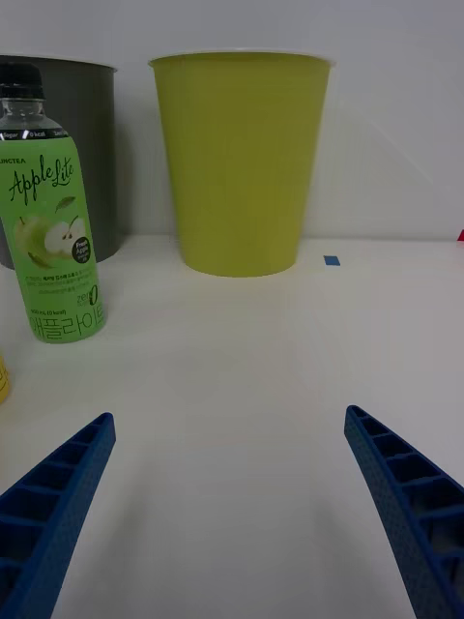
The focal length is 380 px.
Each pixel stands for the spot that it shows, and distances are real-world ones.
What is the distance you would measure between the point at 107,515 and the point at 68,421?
79 mm

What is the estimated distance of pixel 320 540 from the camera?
17.9 centimetres

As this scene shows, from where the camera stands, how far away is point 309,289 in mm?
431

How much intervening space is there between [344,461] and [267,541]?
0.067 meters

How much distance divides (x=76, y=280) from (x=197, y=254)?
0.185m

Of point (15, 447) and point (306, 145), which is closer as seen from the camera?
point (15, 447)

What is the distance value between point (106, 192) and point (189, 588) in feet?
1.464

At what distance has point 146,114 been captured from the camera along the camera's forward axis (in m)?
0.530

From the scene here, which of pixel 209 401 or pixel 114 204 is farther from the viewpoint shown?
pixel 114 204

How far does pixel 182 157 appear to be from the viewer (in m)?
0.411

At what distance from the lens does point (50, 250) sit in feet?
0.939

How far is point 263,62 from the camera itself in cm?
34.1

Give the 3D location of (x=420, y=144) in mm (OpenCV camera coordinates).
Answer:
(268, -235, 532)

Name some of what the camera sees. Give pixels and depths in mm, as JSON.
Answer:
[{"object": "gray bin", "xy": [92, 156], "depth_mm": 444}, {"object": "green bottle", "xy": [53, 208], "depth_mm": 275}, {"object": "light green bin", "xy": [243, 160], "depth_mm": 390}]

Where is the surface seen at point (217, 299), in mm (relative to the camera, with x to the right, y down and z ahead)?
(-15, -12, 407)

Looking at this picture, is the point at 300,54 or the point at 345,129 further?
the point at 345,129

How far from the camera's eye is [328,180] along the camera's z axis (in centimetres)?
56.4

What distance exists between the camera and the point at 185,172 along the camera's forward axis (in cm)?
41.8
